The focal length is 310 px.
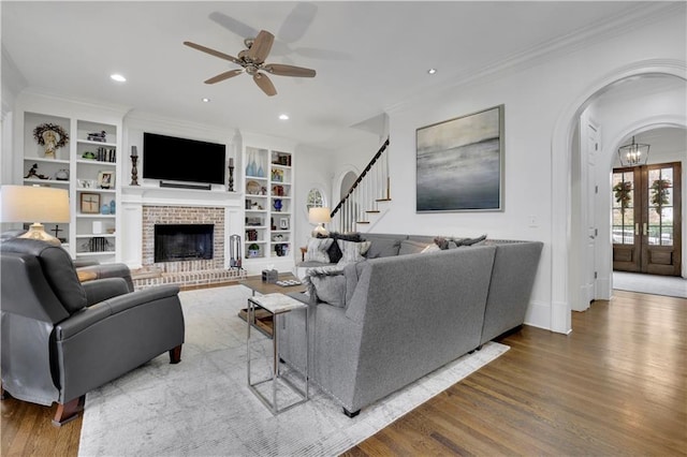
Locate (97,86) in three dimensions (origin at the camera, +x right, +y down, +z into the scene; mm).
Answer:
(-3345, -1931, 4211)

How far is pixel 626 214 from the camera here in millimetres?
6875

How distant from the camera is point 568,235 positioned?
3086 millimetres

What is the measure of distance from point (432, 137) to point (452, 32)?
4.81ft

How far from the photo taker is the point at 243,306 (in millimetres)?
4066

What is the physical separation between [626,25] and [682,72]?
2.02ft

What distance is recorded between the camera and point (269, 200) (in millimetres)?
6781

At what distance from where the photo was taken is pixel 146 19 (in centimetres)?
278

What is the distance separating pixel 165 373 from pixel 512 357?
269 centimetres

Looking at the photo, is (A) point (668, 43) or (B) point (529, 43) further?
(B) point (529, 43)

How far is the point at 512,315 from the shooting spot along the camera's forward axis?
2.98m

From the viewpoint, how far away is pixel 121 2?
8.38ft

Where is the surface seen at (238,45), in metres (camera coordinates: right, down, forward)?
(-1.09, -1.91, 3.23)

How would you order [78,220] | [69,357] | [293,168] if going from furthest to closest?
[293,168], [78,220], [69,357]

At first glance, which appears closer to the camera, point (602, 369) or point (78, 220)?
point (602, 369)

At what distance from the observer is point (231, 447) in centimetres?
150

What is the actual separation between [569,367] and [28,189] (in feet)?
15.9

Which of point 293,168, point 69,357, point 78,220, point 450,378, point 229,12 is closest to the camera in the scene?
point 69,357

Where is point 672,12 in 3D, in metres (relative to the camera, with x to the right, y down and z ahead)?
(2.67, -1.76, 2.52)

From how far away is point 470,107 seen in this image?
387 cm

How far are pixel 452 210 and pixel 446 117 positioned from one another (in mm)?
1256

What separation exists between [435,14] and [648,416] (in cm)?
321
